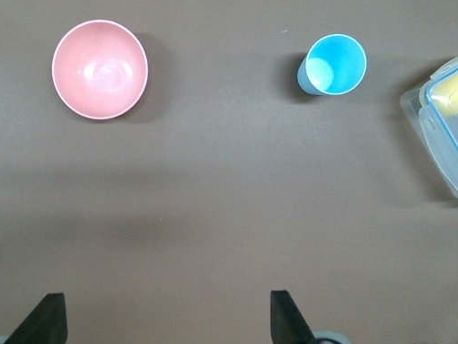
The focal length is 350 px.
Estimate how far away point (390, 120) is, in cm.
52.1
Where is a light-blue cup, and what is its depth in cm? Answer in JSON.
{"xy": [332, 68], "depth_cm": 50.6}
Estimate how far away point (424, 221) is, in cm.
53.2
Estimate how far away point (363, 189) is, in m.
0.530
